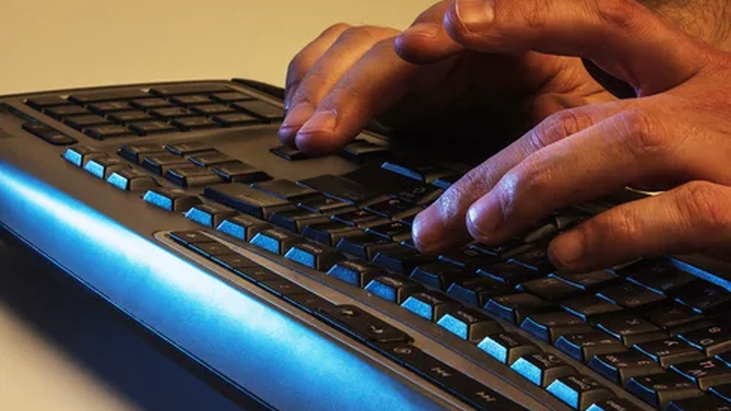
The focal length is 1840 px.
**Estimate how far from the lens the keyboard key at pixel (361, 324) is.**
The keyboard key at pixel (361, 324) appears at a camera distance of 0.643 metres.

